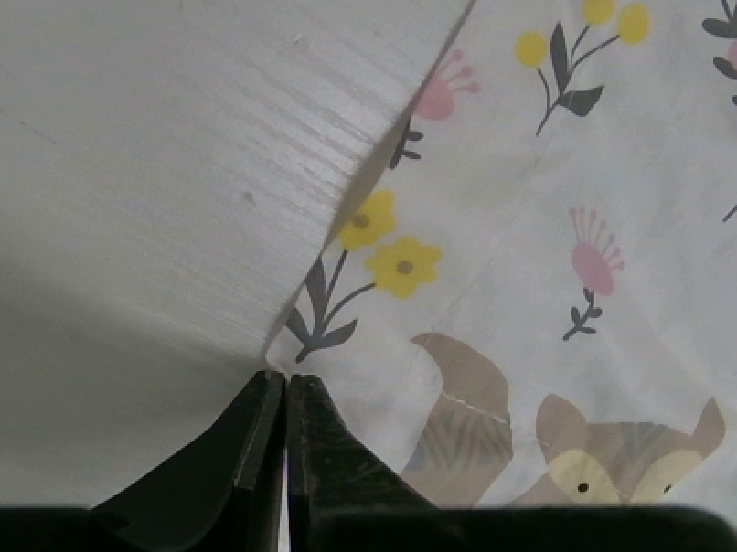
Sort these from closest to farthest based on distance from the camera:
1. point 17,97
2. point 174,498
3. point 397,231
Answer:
point 174,498 < point 17,97 < point 397,231

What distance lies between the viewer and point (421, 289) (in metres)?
0.15

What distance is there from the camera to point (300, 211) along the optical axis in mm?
142

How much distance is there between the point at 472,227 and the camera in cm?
15.5

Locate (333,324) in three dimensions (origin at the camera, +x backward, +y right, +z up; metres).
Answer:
(-0.148, -0.007, -0.010)

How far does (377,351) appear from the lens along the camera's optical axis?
0.15 m

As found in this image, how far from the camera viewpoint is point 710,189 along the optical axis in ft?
0.57

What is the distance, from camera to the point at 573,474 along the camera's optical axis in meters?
0.18

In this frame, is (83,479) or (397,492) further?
(83,479)

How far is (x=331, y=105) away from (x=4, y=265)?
0.07 meters

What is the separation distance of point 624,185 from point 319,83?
0.243 feet

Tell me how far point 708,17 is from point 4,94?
14.7 centimetres

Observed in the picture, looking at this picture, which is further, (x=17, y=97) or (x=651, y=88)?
(x=651, y=88)

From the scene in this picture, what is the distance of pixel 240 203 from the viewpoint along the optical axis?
0.14 m

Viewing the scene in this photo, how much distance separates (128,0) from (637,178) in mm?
114

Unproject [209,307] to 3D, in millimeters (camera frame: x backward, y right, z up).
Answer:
(-139, -31, -6)

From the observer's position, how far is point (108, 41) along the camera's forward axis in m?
0.12

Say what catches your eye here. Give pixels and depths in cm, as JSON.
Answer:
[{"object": "mat", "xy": [637, 225], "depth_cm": 16.9}]
